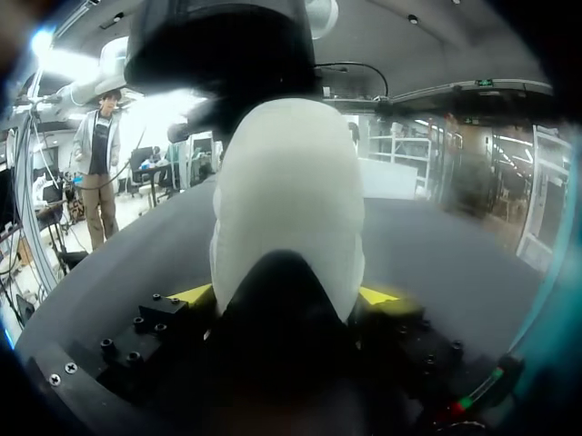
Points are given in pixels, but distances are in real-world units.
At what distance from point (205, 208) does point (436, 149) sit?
11.851 ft

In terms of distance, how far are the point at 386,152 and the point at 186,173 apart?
4.462 m

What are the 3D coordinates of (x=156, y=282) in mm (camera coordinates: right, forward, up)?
(-111, 134, -54)

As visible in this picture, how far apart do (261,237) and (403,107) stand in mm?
5647

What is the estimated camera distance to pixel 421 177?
286.4cm

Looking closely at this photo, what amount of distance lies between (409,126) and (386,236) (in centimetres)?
491.7

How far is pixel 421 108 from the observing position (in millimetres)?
3201

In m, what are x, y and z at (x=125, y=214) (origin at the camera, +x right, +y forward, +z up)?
(-2.754, 2.477, 0.097)

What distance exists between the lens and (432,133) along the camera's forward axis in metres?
2.292

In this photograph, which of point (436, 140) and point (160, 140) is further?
point (160, 140)

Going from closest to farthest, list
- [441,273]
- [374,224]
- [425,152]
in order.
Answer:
1. [441,273]
2. [374,224]
3. [425,152]

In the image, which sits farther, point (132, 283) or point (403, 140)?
point (403, 140)

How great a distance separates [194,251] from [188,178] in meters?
2.222

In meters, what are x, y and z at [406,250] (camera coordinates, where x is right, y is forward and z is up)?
(0.150, 0.199, -0.037)

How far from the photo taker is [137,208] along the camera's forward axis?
280.5 cm

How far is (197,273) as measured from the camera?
0.505 ft

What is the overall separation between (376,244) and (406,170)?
1.241 ft

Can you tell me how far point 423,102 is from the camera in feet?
9.642

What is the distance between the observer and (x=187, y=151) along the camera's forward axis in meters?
1.972

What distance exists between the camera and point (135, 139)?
3.081 meters

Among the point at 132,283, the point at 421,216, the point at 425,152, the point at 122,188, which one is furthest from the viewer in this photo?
the point at 122,188

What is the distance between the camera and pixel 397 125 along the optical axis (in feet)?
10.938

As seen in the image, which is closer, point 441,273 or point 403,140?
point 441,273
